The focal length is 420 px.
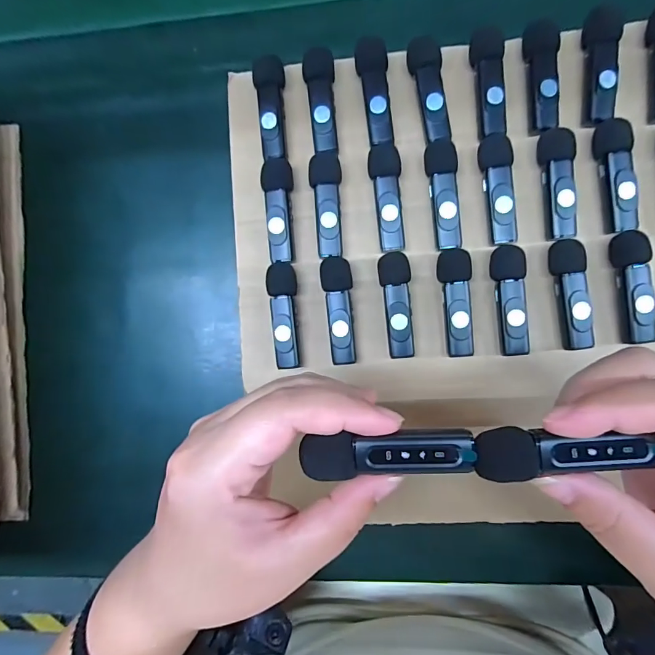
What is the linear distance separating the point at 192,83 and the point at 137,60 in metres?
0.045

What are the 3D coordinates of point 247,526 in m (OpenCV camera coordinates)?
(-0.029, 0.071, 0.149)

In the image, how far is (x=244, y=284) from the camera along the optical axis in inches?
10.73

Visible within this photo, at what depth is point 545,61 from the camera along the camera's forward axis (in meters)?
0.245

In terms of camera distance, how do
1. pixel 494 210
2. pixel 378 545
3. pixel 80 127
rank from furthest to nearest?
pixel 80 127 → pixel 378 545 → pixel 494 210

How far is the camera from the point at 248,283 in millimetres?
270

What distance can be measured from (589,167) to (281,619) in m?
0.319

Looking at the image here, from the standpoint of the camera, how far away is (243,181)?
0.276 m

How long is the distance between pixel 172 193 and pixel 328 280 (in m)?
0.146

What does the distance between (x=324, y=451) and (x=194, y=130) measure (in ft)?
0.862

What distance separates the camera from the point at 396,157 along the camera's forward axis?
25.4 cm

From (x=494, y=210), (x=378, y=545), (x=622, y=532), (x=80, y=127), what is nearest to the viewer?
(x=622, y=532)

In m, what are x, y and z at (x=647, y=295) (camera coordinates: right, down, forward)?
(0.181, -0.018, 0.235)

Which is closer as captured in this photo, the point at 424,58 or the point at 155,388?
the point at 424,58

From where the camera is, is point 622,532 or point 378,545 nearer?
point 622,532

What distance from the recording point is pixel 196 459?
144mm

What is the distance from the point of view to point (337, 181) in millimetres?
258

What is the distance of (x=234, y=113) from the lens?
0.903ft

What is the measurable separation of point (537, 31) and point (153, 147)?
0.262 meters

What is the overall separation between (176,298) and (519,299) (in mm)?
244

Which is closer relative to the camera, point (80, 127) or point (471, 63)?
point (471, 63)

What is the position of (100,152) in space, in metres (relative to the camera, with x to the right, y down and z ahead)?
(-0.166, -0.127, 0.304)

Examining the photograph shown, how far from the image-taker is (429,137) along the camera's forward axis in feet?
0.835
